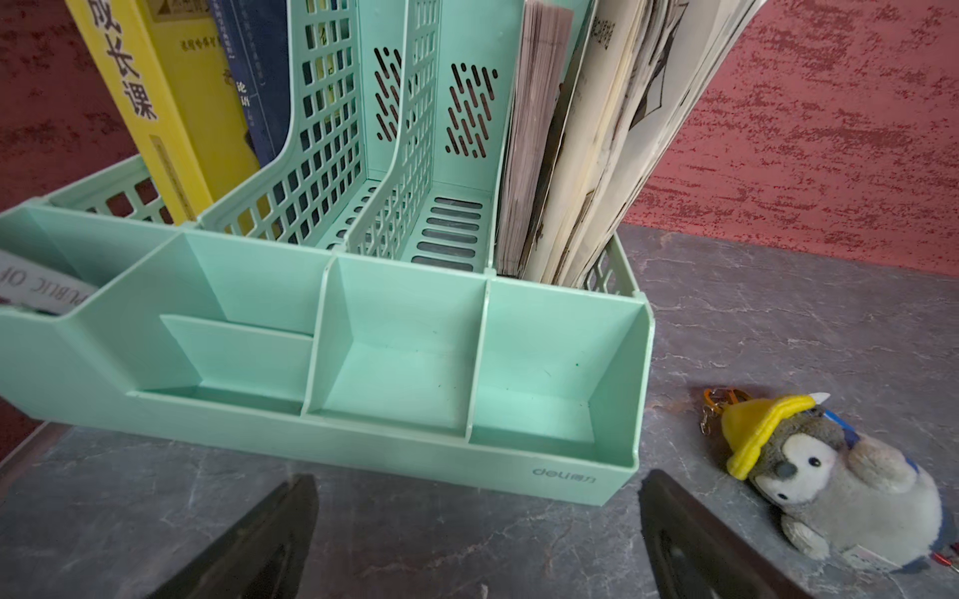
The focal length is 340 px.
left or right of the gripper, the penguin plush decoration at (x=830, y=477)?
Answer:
Right.
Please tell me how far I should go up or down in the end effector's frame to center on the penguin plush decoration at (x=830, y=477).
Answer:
Down: 2.4 inches.
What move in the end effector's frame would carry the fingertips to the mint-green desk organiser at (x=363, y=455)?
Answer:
Left: 2.3 inches, down: 2.4 inches, forward: 2.3 inches.
